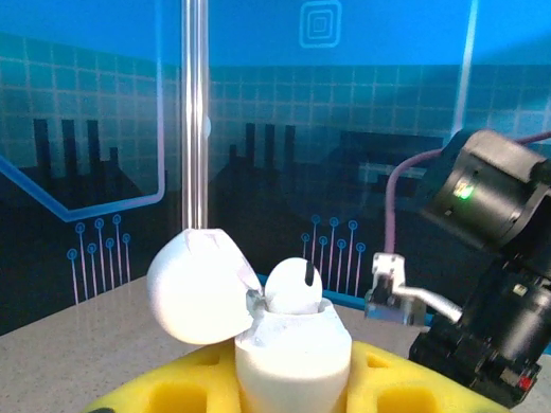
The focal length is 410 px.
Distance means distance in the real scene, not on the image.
The spot at (361,117) and the spot at (237,275) sit about 671 mm from each other.
The vector from the spot at (155,56) to the spot at (332,251) has a length of 486 mm.
Measured from the camera, the closer of the spot at (266,97) and the spot at (237,275) is the spot at (237,275).
Between the spot at (332,251) and the spot at (468,410), the object deeper in the scene is the spot at (332,251).
From the viewpoint of this photo, the spot at (331,376) is 66 mm away.
The spot at (361,117) sits 708 mm from the camera.
The picture puts the spot at (155,56) at a depth of 766 mm.
